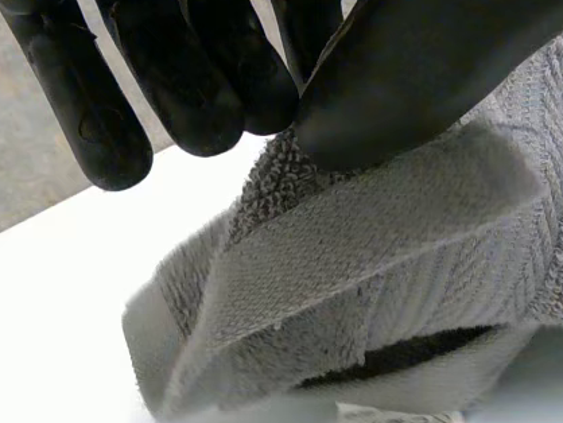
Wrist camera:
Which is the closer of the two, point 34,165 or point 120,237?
point 120,237
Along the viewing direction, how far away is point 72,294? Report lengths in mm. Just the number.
436
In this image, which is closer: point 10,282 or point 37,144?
point 10,282
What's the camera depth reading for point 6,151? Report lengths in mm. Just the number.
593
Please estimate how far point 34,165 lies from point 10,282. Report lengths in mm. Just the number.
170
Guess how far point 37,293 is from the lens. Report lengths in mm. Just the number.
457
